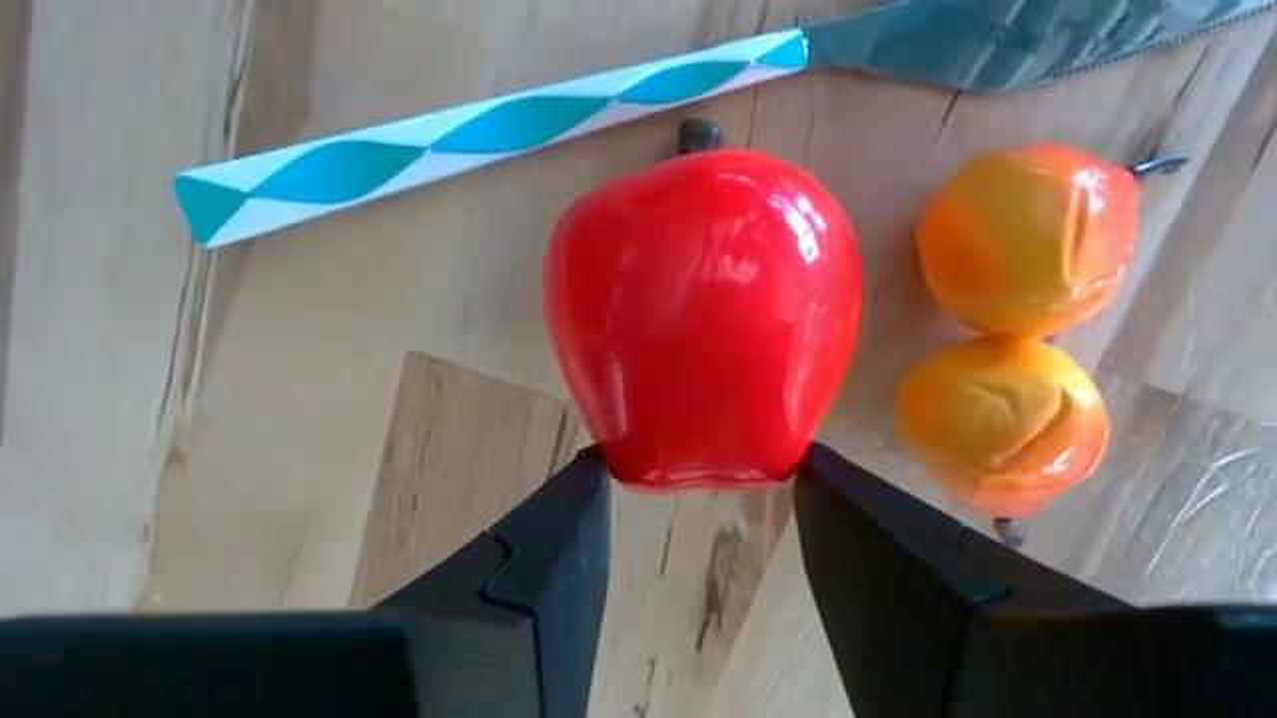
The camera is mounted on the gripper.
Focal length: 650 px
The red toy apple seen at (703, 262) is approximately 1.8 in in width.
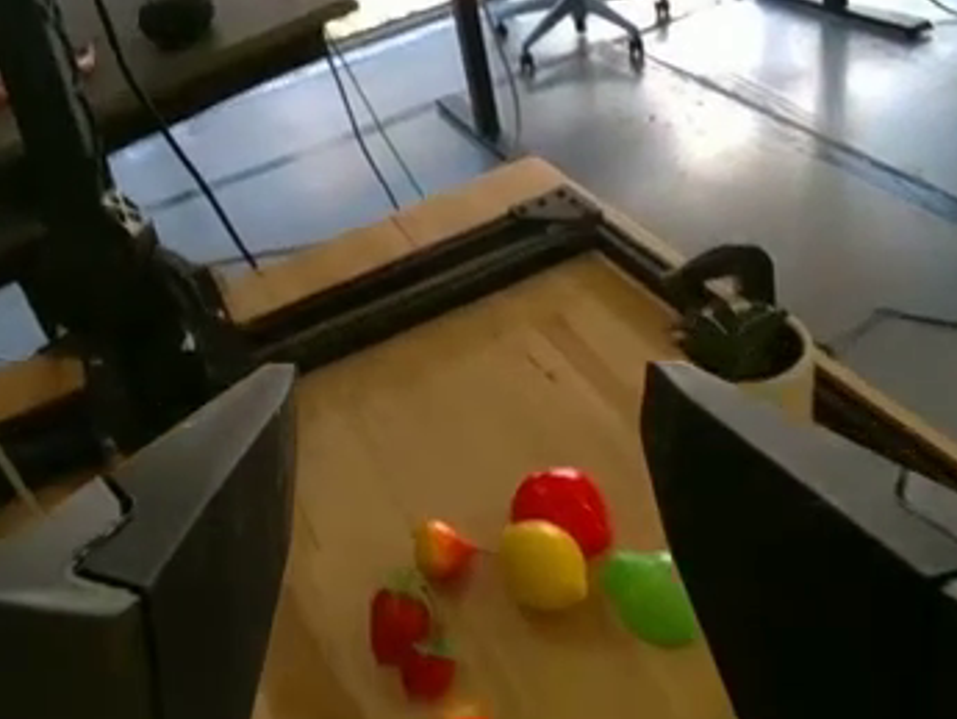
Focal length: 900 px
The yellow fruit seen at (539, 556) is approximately 1.7 in in width.
